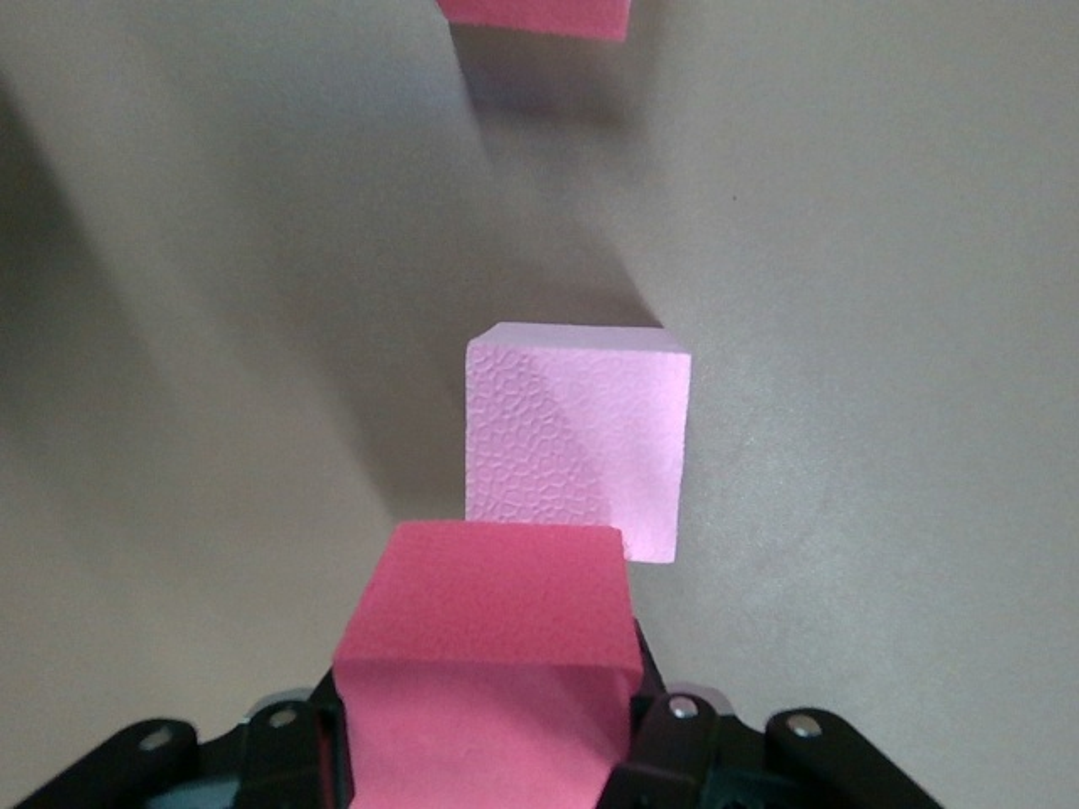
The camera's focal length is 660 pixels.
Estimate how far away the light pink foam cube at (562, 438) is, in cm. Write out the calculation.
Physical size ≈ 5.9 cm
Edge pixels: (465, 431), (684, 448)
Apparent size = √((684 - 465)² + (448 - 431)²) = 220 px
Distance from the camera = focal length · physical size / apparent size = 660 · 5.9 / 220 = 17.7 cm
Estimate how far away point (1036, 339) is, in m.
0.220
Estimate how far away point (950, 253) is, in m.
0.217
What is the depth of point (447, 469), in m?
0.247
